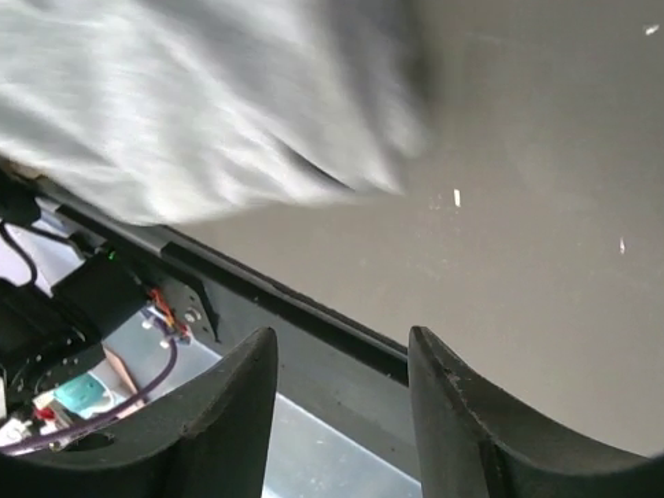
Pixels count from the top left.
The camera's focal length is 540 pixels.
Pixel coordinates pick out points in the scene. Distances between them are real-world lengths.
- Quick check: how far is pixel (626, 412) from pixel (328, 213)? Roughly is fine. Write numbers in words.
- Sixteen centimetres.
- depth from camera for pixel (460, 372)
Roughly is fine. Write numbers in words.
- Eleven centimetres.
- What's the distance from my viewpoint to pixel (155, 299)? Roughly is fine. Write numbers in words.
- Forty-nine centimetres.
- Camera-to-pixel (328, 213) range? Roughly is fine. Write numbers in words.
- Twenty-seven centimetres.
